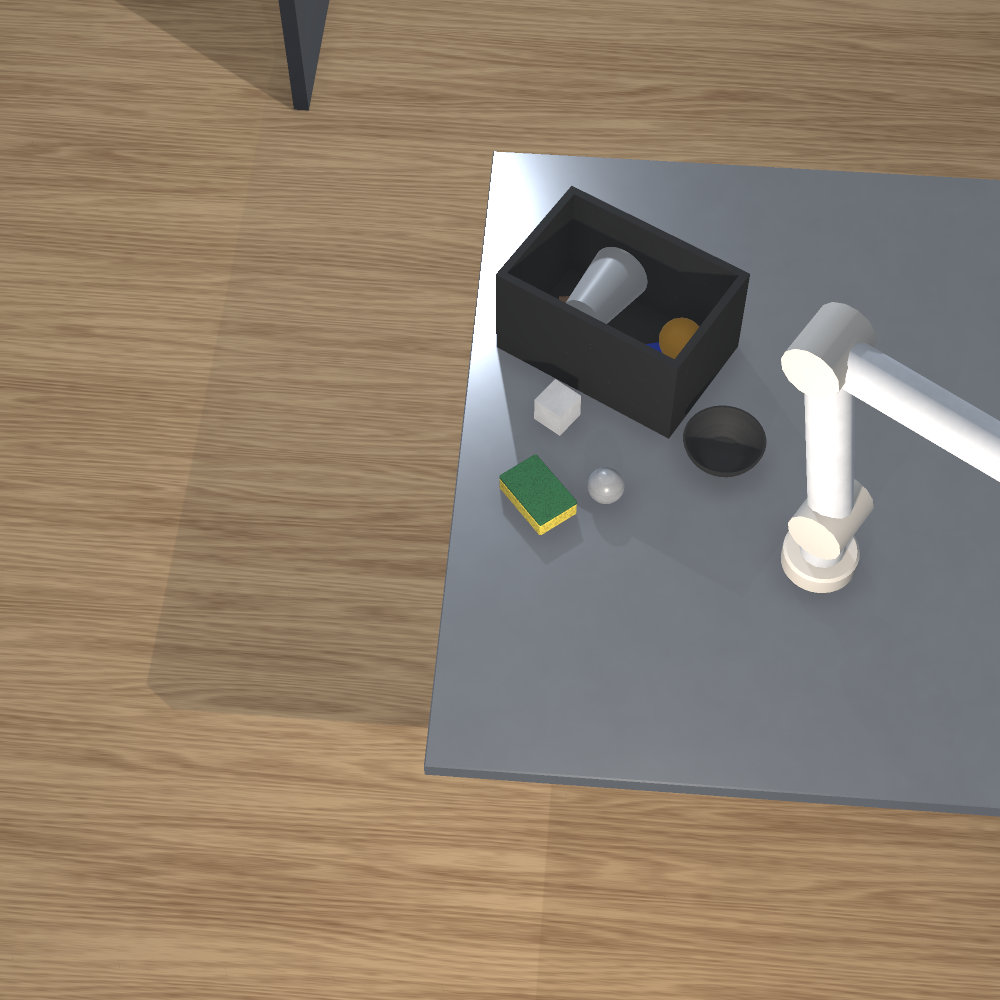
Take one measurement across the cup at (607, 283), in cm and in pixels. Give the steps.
True span ≈ 8.2 cm
Endpoints: (586, 270), (633, 300)
Span in the image = √((633 − 586)² + (300 − 270)²) = 56 px
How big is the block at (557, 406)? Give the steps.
True span ≈ 6.4 cm
Endpoints: (545, 425), (569, 389)
Span in the image = √((569 − 545)² + (425 − 389)²) = 43 px
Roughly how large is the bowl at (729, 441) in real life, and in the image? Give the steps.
True span ≈ 11.6 cm
Endpoints: (683, 441), (765, 441)
Span in the image = 765 − 683 = 82 px
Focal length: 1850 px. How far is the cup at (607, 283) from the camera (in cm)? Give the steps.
Depth = focal length × true span ÷ span in the image = 1850 × 8.2 ÷ 56 = 270.9 cm
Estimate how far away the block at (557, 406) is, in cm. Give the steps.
Depth = focal length × true span ÷ span in the image = 1850 × 6.4 ÷ 43 = 275.3 cm
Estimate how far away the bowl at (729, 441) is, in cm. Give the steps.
Depth = focal length × true span ÷ span in the image = 1850 × 11.6 ÷ 82 = 261.7 cm
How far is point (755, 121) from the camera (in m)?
4.104
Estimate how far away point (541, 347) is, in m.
2.697
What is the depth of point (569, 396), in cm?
266.1
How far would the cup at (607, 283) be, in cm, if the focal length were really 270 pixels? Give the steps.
Depth = focal length × true span ÷ span in the image = 270 × 8.2 ÷ 56 = 39.5 cm
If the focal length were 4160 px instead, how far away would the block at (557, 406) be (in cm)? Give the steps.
Depth = focal length × true span ÷ span in the image = 4160 × 6.4 ÷ 43 = 619.2 cm
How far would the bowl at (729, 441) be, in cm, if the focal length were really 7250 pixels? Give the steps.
Depth = focal length × true span ÷ span in the image = 7250 × 11.6 ÷ 82 = 1025.6 cm
